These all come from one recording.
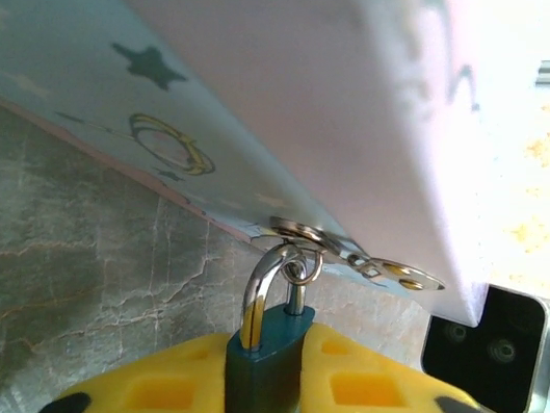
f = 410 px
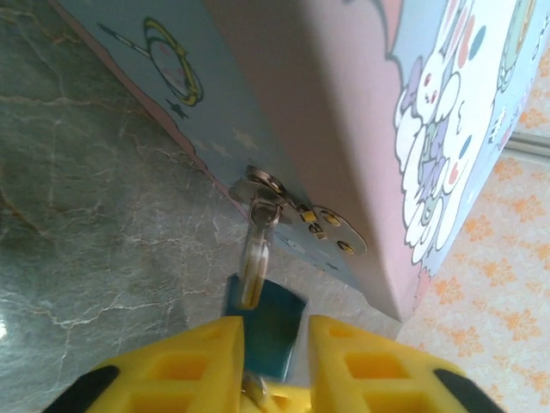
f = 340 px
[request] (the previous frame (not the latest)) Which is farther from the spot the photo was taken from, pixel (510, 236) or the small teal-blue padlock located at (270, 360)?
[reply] Pixel (510, 236)
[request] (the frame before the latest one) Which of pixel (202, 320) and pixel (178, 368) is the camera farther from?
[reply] Pixel (202, 320)
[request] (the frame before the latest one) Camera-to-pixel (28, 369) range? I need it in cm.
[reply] 8.4 centimeters
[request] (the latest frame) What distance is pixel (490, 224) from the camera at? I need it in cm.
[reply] 67.0 centimeters
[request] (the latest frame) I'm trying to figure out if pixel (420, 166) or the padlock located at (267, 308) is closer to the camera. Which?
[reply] Pixel (420, 166)
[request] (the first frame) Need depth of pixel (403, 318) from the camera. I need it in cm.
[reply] 40.5 centimeters
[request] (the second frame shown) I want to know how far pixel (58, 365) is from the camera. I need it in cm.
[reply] 10.8 centimeters
